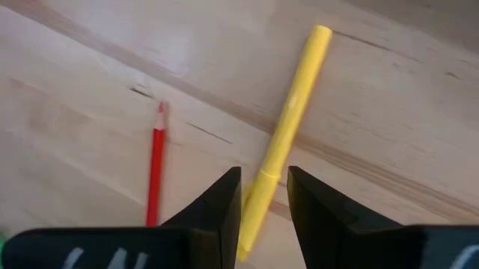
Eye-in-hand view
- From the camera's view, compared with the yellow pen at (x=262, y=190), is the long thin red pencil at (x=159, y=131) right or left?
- Left.
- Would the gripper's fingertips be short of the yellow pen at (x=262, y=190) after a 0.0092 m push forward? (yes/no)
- Yes.
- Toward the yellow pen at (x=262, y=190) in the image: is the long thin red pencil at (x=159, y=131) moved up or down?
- Down.
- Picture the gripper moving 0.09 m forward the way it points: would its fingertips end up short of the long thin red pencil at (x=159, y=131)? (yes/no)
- No.
